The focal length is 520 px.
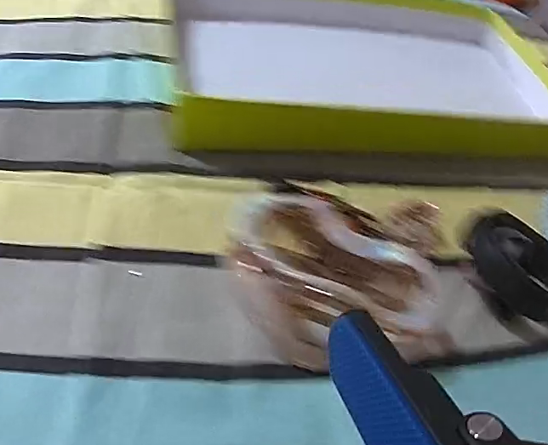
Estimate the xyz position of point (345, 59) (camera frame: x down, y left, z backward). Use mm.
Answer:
(-111, -53, -351)

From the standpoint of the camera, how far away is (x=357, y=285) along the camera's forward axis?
0.654 feet

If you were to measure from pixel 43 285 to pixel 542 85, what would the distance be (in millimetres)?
362

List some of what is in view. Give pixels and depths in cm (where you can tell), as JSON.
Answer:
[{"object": "striped table", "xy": [54, 198], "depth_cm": 22.4}, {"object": "clear hair clip", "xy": [318, 275]}]

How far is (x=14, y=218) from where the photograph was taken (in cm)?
21.2

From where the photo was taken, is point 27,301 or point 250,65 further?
point 250,65

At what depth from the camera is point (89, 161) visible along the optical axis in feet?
0.801

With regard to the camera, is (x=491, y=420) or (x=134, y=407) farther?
(x=134, y=407)

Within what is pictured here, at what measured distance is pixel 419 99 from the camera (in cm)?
33.6

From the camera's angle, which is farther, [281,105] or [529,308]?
[281,105]

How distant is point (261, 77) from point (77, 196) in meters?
0.144

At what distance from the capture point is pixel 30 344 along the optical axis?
177 millimetres

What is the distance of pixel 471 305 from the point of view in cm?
23.3

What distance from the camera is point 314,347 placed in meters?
0.195

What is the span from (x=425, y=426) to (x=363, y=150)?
216 millimetres

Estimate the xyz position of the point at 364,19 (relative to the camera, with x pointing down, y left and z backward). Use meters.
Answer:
(-0.153, -0.077, -0.384)

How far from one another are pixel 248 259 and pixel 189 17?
0.759ft

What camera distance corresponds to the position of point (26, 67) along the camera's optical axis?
0.939 ft
